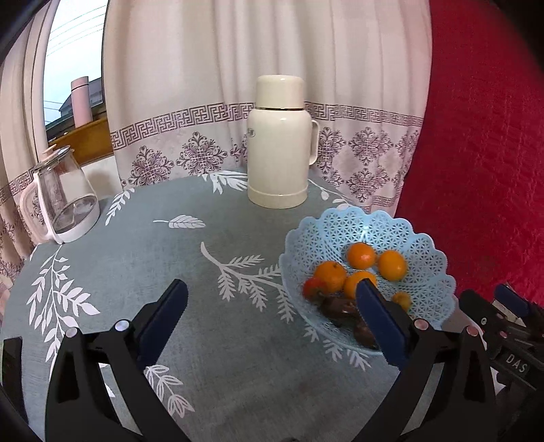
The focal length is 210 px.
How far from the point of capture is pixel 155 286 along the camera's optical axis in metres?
0.239

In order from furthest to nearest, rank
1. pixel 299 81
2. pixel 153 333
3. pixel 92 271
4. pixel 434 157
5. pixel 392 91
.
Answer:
pixel 434 157, pixel 392 91, pixel 299 81, pixel 92 271, pixel 153 333

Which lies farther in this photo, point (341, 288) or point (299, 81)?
point (299, 81)

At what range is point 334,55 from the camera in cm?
43.8

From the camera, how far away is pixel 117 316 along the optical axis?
0.632ft

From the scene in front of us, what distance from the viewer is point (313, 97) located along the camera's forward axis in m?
0.532

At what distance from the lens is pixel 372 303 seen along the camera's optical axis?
88mm

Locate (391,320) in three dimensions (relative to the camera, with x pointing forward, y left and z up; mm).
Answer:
(69, -50, -40)

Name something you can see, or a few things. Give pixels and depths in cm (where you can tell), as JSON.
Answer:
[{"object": "glass kettle", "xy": [61, 197]}, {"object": "cream thermos", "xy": [277, 142], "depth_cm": 33.5}, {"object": "light blue lattice basket", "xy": [425, 245], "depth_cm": 22.9}]

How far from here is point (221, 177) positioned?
492mm

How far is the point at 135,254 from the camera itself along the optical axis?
0.284 m

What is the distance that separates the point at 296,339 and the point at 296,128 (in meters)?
0.313

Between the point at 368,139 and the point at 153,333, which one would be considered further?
the point at 368,139

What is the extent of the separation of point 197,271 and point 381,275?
0.808 feet

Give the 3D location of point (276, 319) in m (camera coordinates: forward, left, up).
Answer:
(0.212, -0.008, -0.105)

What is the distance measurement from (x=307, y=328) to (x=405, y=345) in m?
0.161

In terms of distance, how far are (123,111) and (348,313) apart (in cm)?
60.7

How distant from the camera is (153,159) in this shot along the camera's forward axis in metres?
0.501
